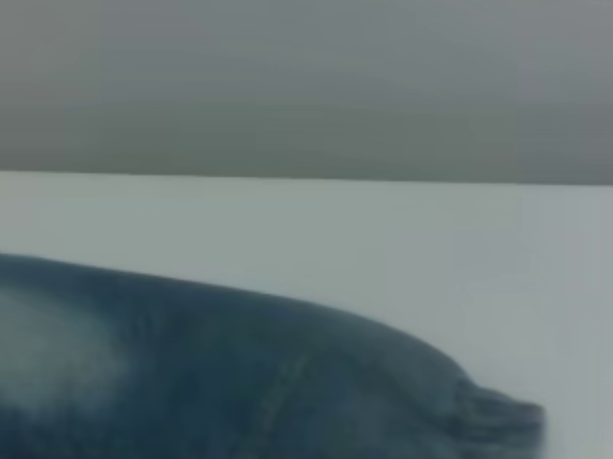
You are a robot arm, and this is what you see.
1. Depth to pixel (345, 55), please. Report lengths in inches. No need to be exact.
about 33 inches
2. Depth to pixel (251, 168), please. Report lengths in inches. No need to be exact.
about 36 inches
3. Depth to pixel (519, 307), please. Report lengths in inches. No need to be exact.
about 27 inches
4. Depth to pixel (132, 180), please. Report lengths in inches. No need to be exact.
about 33 inches
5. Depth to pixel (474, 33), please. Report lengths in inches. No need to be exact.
about 32 inches
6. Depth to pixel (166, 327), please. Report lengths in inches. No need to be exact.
about 27 inches
